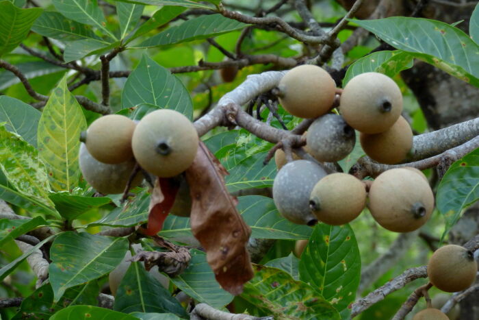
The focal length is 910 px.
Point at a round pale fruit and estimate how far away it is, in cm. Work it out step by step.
Location: (400, 200)
Edges: (372, 183), (429, 216)
Span in the image = sqrt((429 - 372)^2 + (216 - 183)^2) = 66 px
True span: about 6.5 cm
Depth = focal length * true span / span in the image = 910 * 6.5 / 66 = 89.6 cm
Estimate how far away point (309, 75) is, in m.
0.935
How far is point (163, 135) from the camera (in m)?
0.852
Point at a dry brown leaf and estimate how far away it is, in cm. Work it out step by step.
Location: (219, 222)
Edges: (200, 142), (239, 293)
Span in the image = sqrt((239 - 200)^2 + (293 - 142)^2) = 156 px
True span: about 15.2 cm
Depth = focal length * true span / span in the image = 910 * 15.2 / 156 = 88.7 cm
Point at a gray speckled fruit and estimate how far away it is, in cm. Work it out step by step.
Location: (296, 190)
Edges: (292, 221), (300, 160)
Span in the image = sqrt((300 - 292)^2 + (221 - 160)^2) = 62 px
True span: about 6.1 cm
Depth = focal length * true span / span in the image = 910 * 6.1 / 62 = 89.5 cm
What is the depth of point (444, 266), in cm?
132.9
